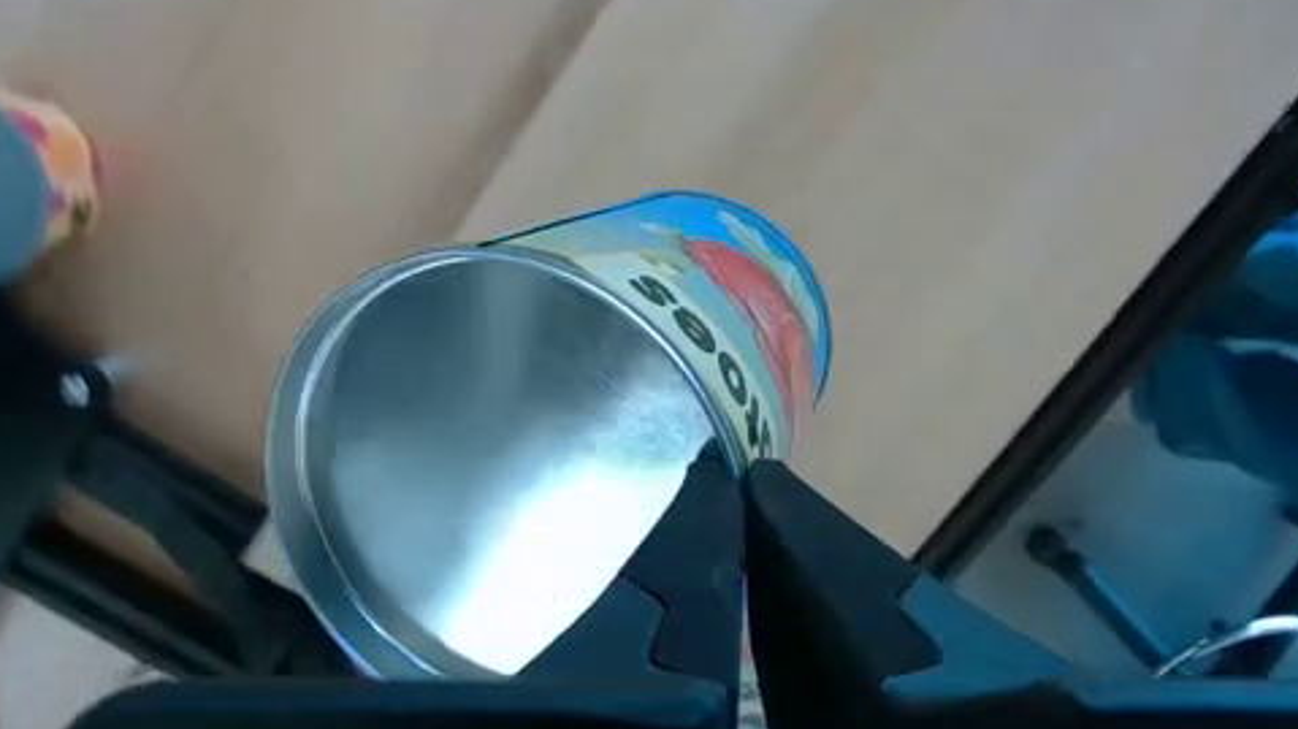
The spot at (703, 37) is 0mm above the table.
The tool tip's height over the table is 183mm.
